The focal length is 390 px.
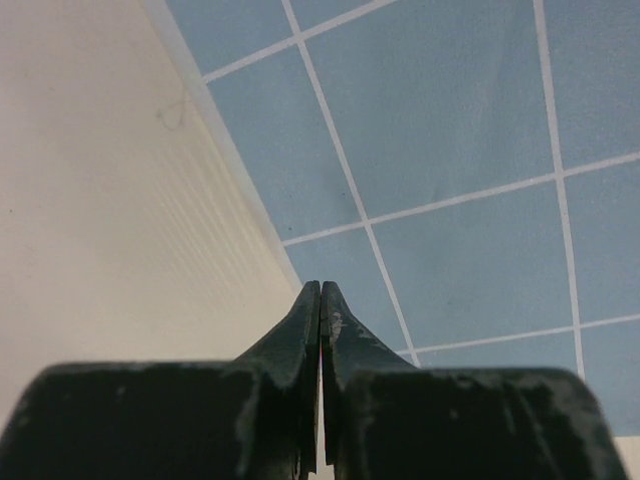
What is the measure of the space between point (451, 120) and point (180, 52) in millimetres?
114

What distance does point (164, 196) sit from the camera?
0.197 m

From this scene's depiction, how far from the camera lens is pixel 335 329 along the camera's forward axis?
9.6cm

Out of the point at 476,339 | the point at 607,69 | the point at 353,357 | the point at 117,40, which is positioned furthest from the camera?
the point at 476,339

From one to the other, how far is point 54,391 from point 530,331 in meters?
0.208

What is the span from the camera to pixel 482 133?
0.153 meters

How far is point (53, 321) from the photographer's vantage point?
10.34 inches

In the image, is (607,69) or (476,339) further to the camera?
(476,339)

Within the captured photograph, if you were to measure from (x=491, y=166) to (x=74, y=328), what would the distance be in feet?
0.889

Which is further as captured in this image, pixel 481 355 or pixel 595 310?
pixel 481 355

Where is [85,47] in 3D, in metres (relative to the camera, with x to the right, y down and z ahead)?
(-0.100, -0.082, 0.168)

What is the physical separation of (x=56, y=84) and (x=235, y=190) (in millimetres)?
93

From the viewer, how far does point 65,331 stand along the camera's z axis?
10.46 inches

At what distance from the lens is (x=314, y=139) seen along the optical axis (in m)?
0.168

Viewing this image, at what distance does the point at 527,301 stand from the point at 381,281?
70 mm

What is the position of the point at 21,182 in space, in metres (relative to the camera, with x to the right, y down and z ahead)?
(-0.160, -0.031, 0.210)

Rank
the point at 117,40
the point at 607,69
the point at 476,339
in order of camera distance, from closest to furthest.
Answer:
the point at 607,69
the point at 117,40
the point at 476,339

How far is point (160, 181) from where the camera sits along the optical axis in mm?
193

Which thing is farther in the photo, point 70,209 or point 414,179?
point 70,209

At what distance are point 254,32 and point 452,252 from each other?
0.126 m

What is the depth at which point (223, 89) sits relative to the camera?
16.5 centimetres

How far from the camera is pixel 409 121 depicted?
0.513 ft

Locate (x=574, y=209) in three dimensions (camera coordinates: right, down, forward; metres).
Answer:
(0.106, -0.013, 0.159)
